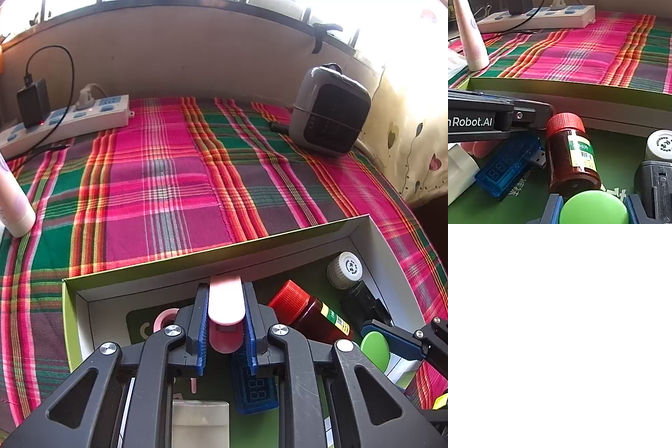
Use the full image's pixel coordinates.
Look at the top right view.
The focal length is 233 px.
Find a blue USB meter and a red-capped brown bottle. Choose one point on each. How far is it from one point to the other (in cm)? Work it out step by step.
Blue USB meter: pixel (508, 166), depth ≈ 15.1 cm
Red-capped brown bottle: pixel (572, 157), depth ≈ 13.2 cm
Gap across the image ≈ 4.6 cm
Depth gap = 15.1 - 13.2 = 1.9 cm
Total distance = sqrt(gap across the image^2 + depth gap^2) = sqrt(4.6^2 + 1.9^2) = 5.0 cm
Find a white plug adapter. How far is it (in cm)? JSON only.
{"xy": [451, 174], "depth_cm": 14.1}
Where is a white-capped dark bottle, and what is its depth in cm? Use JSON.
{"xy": [666, 147], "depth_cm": 14.5}
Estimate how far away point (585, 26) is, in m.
0.376
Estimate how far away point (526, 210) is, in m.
0.143
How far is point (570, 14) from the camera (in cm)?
36.3
